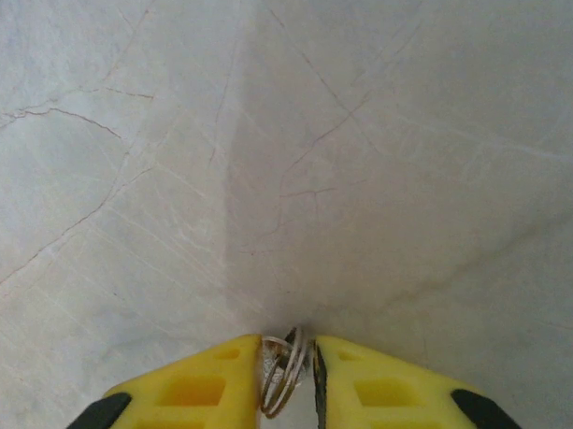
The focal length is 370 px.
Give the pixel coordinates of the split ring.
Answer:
(283, 371)

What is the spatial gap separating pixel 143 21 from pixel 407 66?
63mm

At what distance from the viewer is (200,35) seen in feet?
0.267

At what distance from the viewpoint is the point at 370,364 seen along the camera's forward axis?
0.074 meters

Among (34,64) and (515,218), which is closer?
(515,218)

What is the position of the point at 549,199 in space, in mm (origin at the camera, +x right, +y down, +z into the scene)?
(45, -3, 63)

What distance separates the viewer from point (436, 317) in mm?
77

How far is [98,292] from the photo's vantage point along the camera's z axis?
12.6cm

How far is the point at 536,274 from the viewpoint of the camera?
0.067 meters

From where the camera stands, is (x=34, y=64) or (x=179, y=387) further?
(x=34, y=64)

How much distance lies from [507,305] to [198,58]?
3.27 inches

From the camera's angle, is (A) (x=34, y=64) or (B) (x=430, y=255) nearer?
(B) (x=430, y=255)

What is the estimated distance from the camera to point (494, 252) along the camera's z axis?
0.069m

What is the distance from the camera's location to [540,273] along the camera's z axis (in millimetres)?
66

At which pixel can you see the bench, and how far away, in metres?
(380, 158), 0.073 metres

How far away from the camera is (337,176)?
0.077 meters

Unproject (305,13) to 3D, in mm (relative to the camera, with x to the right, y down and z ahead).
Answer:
(4, -39, 71)

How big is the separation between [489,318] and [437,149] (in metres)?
0.035
